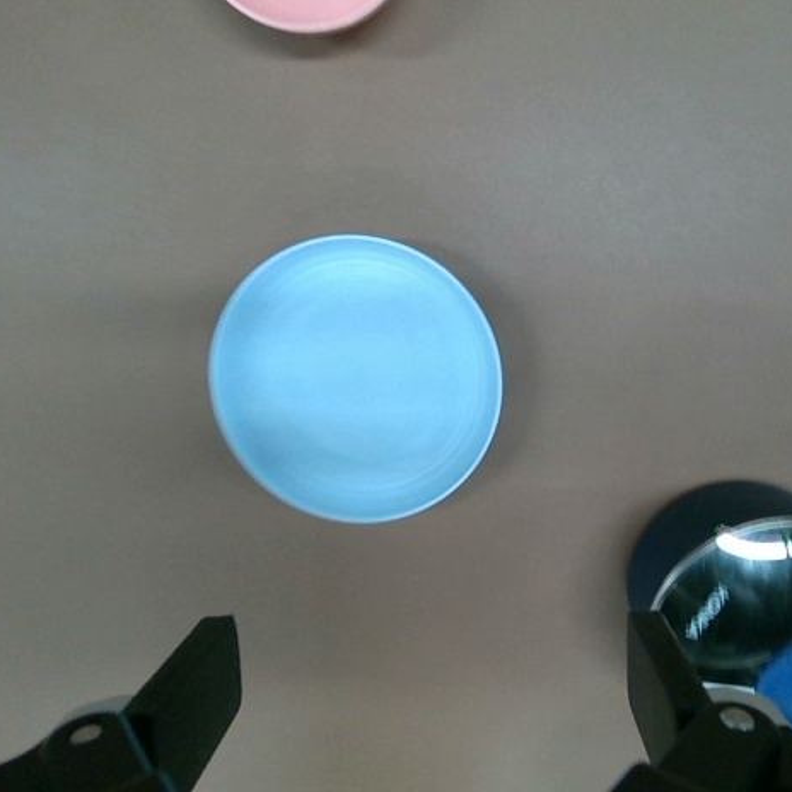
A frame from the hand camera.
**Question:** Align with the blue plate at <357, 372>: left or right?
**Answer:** Left

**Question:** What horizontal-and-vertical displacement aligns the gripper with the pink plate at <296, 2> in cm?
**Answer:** Left 9.9cm, then up 26.7cm

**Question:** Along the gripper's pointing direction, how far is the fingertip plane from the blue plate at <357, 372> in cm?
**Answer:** 30.4cm

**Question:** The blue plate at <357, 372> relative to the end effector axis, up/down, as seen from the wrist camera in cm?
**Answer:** Up 3.3cm

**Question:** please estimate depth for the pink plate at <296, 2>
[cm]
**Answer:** 40.7cm

